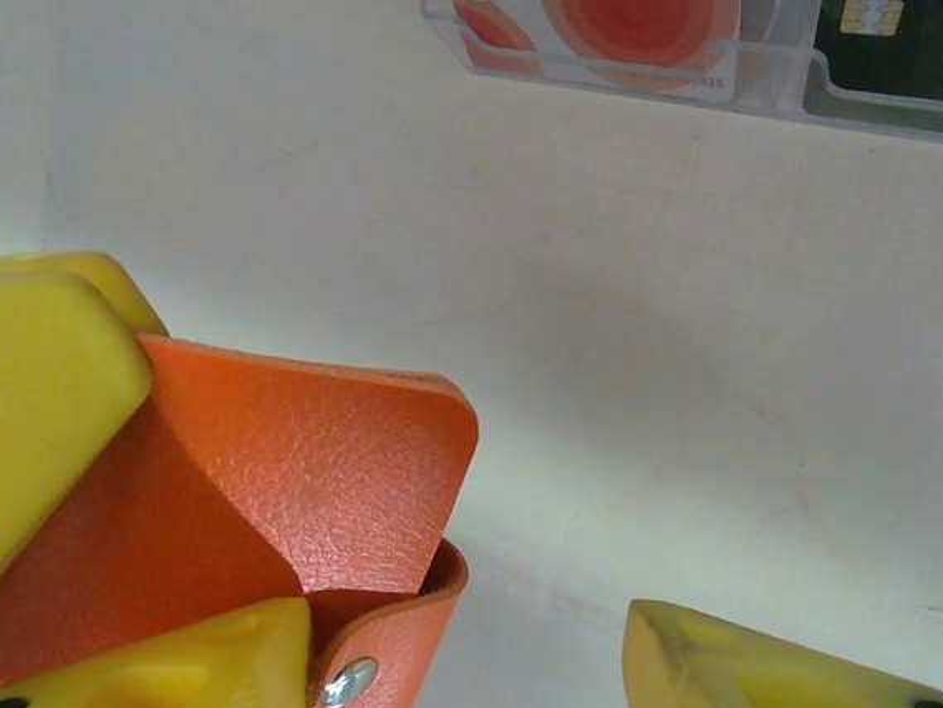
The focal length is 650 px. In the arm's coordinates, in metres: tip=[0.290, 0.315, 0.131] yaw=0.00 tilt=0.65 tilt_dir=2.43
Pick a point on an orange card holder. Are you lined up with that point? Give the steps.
Orange card holder: at (300, 481)
Spot straight below the gripper: (664, 492)
Gap right in the picture ≈ -0.011 m
Gap up in the picture ≈ 0.024 m
Picture right, in the arm's axes = (cos(yaw), sin(yaw)) = (cos(0.00), sin(0.00)) = (1.000, 0.000)
Picture up, in the arm's axes = (-sin(yaw), cos(yaw)) = (0.000, 1.000)
Move = gap right × picture right + gap up × picture up = -0.011 × (1.000, 0.000) + 0.024 × (0.000, 1.000) = (-0.011, 0.024) m
New position = tip + move = (0.290, 0.315) + (-0.011, 0.024) = (0.279, 0.339) m
Length of the move = √((-0.011)² + 0.024²) = 0.026 m
Lined up (within 0.02 m)? 0.026 ≥ 0.02, so no
